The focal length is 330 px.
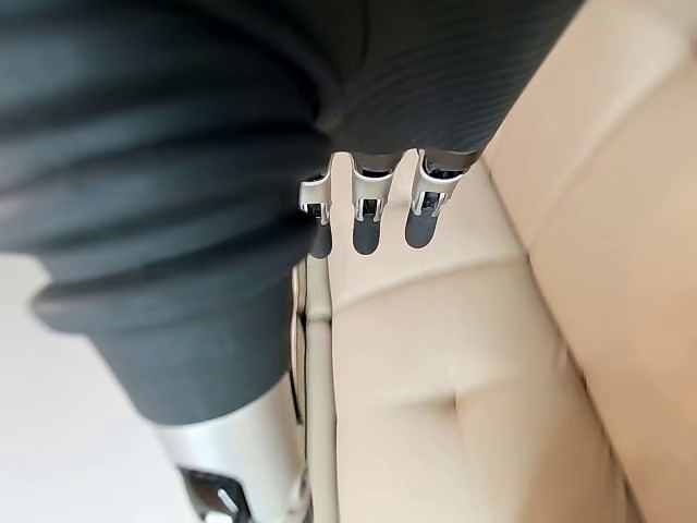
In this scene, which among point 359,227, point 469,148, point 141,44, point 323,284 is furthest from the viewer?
point 323,284

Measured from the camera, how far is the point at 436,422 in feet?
1.559

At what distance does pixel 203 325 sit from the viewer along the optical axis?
0.187 ft

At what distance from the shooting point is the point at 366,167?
0.466 ft

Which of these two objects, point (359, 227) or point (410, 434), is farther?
point (410, 434)

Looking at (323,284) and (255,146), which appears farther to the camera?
(323,284)

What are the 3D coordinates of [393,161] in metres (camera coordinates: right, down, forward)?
(0.021, -0.046, 0.134)

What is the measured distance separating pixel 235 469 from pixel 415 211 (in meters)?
0.133

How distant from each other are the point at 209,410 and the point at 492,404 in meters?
0.489

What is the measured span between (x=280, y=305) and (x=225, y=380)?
0.057 ft

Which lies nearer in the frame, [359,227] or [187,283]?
[187,283]

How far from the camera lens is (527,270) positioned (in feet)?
1.718

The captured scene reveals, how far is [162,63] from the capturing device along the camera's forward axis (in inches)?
1.53

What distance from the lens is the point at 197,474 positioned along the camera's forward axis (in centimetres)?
6.9

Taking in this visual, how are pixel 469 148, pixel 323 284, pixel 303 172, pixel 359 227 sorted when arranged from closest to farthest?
pixel 303 172 < pixel 469 148 < pixel 359 227 < pixel 323 284

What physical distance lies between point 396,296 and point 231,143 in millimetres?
588

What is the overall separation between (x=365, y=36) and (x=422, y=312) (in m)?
0.554

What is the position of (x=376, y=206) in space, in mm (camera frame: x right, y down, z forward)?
(18, -35, 170)

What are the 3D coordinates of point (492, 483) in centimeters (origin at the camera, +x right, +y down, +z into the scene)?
(18.9, 26.1, 41.0)

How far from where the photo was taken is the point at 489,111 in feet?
0.239

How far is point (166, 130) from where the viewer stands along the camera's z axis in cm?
4.2

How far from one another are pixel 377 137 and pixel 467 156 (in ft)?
0.161

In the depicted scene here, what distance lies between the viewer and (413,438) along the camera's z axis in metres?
0.473
